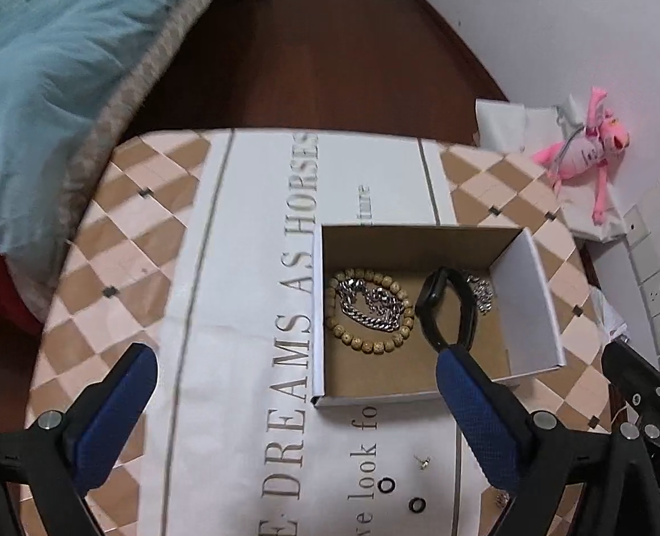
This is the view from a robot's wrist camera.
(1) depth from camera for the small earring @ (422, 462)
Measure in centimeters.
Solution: 24cm
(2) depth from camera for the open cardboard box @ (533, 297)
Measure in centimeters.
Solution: 25cm
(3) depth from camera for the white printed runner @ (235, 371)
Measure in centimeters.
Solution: 26cm
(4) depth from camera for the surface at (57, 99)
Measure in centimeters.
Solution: 29cm
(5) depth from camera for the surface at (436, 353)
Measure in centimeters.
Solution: 28cm
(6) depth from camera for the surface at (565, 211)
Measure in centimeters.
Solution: 70cm
